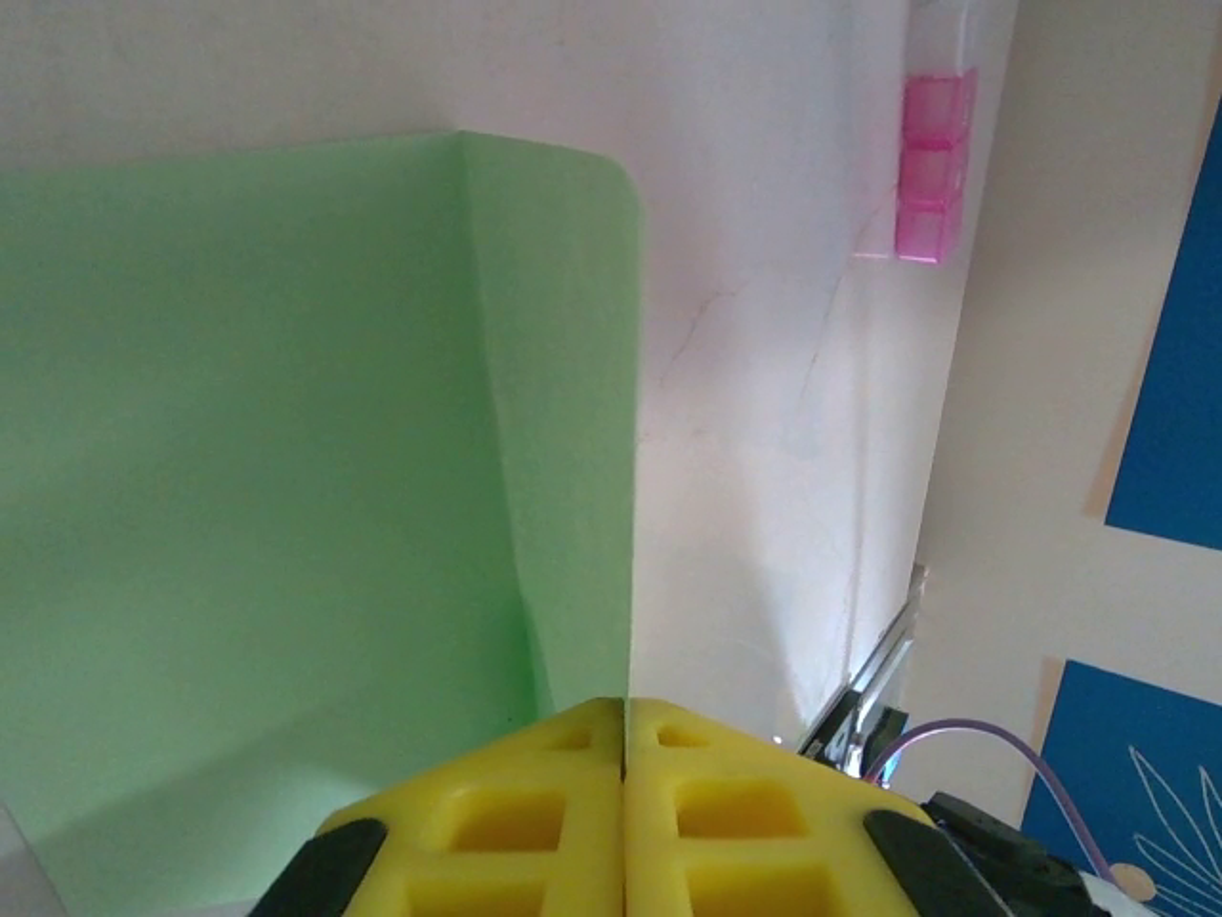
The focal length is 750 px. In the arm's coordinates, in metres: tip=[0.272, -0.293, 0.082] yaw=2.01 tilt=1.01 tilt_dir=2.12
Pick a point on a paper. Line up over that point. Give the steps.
Paper: pixel (249, 480)
Where the gripper would land: (300, 595)
Offset right in the picture ≈ -0.005 m
Offset up in the picture ≈ 0.024 m
Picture right, in the arm's axes = (cos(yaw), sin(yaw)) = (cos(2.01), sin(2.01)) = (-0.425, 0.905)
Picture up, in the arm's axes = (-sin(yaw), cos(yaw)) = (-0.905, -0.425)
Move = offset right × picture right + offset up × picture up = -0.005 × (-0.425, 0.905) + 0.024 × (-0.905, -0.425) = (-0.020, -0.015) m
Target = tip + move = (0.272, -0.293) + (-0.020, -0.015) = (0.252, -0.308) m
Distance to move = √((-0.020)² + (-0.015)²) = 0.025 m
Already lined up (within 0.02 m)? 0.025 ≥ 0.02, so no
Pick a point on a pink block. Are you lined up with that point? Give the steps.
Pink block: pixel (936, 163)
Where the gripper would land: (300, 595)
Offset right in the picture ≈ 0.341 m
Offset up in the picture ≈ 0.070 m
Picture right, in the arm's axes = (cos(yaw), sin(yaw)) = (cos(2.01), sin(2.01)) = (-0.425, 0.905)
Picture up, in the arm's axes = (-sin(yaw), cos(yaw)) = (-0.905, -0.425)
Move = offset right × picture right + offset up × picture up = 0.341 × (-0.425, 0.905) + 0.070 × (-0.905, -0.425) = (-0.208, 0.279) m
Target = tip + move = (0.272, -0.293) + (-0.208, 0.279) = (0.064, -0.014) m
Distance to move = √((-0.208)² + 0.279²) = 0.348 m
Lined up (within 0.02 m)? 0.348 ≥ 0.02, so no
